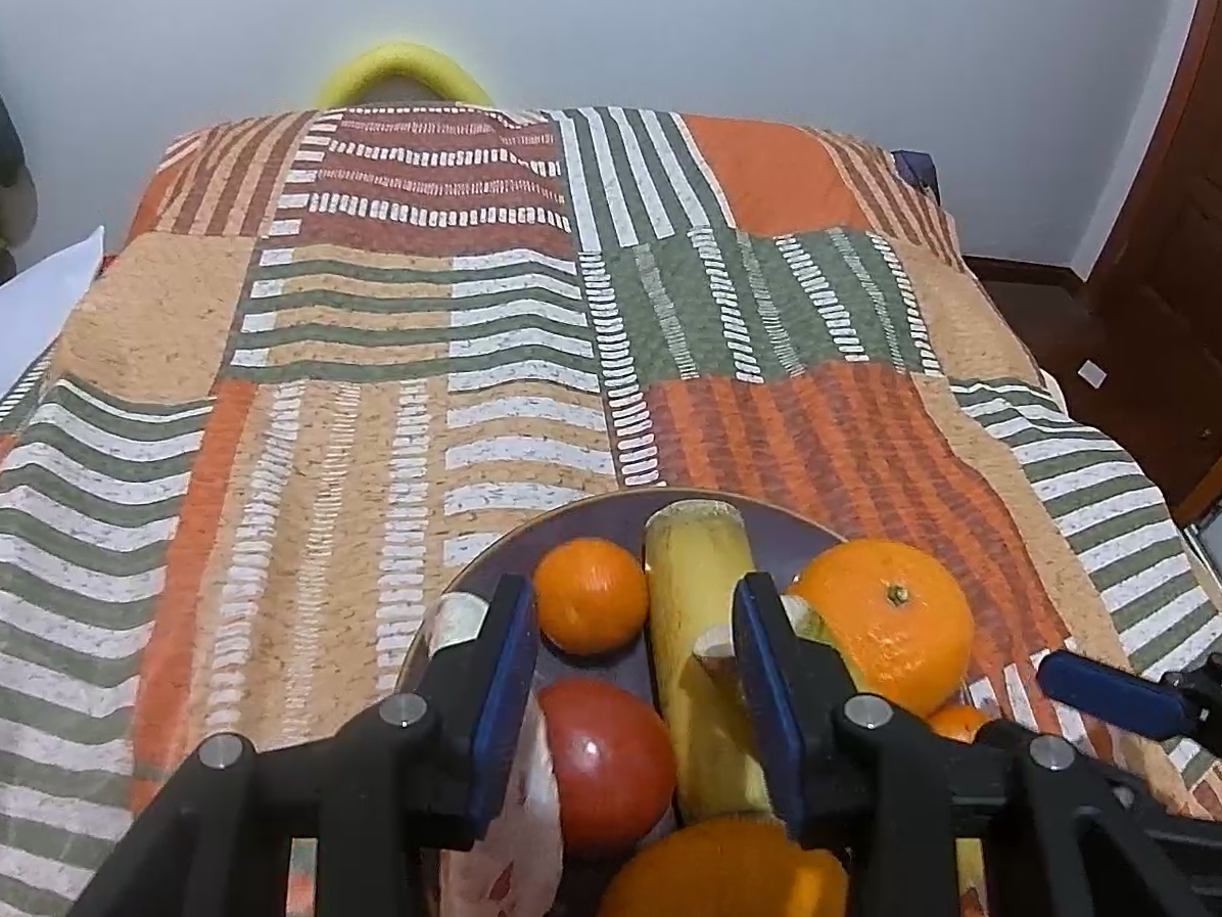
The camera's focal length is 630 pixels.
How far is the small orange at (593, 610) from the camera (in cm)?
20.1
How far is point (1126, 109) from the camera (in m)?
1.324
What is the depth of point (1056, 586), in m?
0.247
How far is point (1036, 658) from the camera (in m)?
0.219
